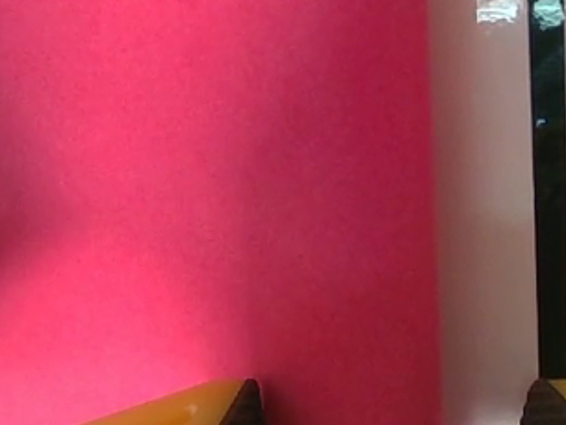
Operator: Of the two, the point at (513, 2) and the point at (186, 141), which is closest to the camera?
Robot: The point at (513, 2)
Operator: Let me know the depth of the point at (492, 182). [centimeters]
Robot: 8.3 centimeters
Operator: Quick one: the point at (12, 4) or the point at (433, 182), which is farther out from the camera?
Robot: The point at (12, 4)
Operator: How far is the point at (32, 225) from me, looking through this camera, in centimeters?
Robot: 12.2 centimeters
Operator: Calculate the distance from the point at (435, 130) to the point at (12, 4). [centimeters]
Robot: 6.5 centimeters
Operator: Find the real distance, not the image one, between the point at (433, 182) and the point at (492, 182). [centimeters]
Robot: 0.7 centimeters
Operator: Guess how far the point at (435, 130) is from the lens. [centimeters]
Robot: 8.5 centimeters
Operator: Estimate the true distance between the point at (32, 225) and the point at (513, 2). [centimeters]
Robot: 8.3 centimeters
